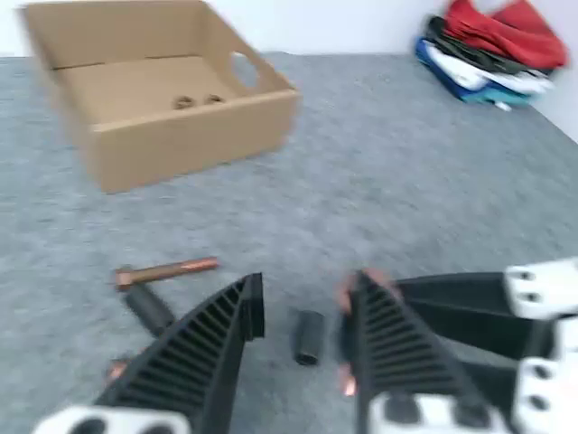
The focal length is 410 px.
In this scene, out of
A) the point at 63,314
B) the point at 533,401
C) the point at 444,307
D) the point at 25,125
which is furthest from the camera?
the point at 25,125

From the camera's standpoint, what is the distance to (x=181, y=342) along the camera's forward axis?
92 millimetres

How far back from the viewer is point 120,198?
336 millimetres

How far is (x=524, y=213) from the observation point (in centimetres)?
46.7

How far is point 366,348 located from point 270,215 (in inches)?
10.83

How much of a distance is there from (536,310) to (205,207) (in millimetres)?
265

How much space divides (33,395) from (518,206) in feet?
1.610

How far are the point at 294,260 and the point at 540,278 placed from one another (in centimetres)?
21.0

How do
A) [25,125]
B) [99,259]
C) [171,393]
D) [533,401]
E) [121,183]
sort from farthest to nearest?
[25,125], [121,183], [99,259], [533,401], [171,393]

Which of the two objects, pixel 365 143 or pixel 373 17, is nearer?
pixel 365 143

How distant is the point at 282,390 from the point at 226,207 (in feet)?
0.525

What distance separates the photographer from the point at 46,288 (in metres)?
0.272

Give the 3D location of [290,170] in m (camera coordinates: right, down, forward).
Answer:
(0.003, -0.047, 0.413)

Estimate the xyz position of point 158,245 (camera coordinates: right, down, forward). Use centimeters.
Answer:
(-10.0, 2.2, 31.6)

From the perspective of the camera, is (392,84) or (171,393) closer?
(171,393)

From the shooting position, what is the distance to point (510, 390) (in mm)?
127

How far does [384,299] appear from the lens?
0.376ft

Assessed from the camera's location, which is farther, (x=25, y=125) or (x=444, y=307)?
(x=25, y=125)

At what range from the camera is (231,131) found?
36.5cm

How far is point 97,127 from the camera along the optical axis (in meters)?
0.288

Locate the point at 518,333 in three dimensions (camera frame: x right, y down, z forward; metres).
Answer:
(0.085, 0.043, 0.150)

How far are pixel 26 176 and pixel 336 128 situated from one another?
1.035ft

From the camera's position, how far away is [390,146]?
48.4cm
